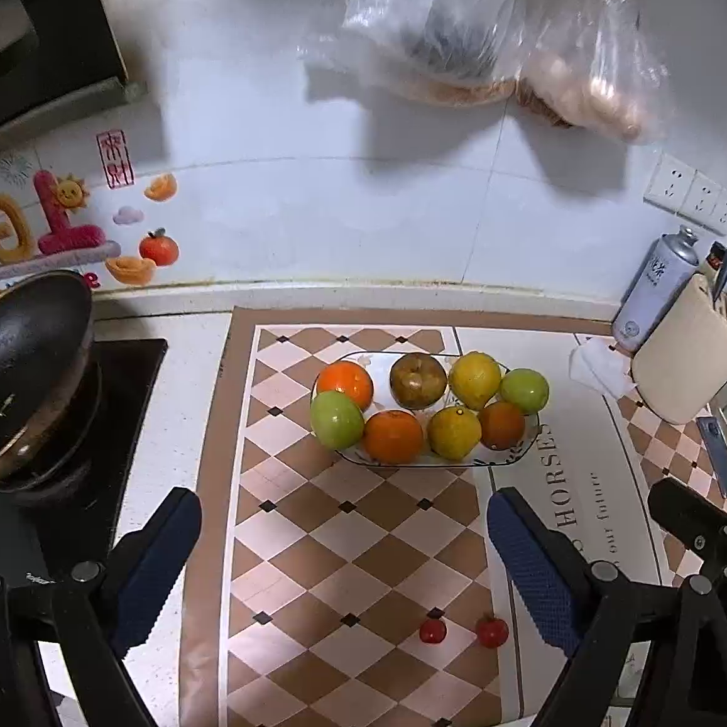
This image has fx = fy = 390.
Please report the distance between the lens and the brown fruit. Tell me briefly. -> Around 420 millimeters.
Do you know how wide the brown fruit is? Tell me briefly. -> That'd be about 67 millimeters.
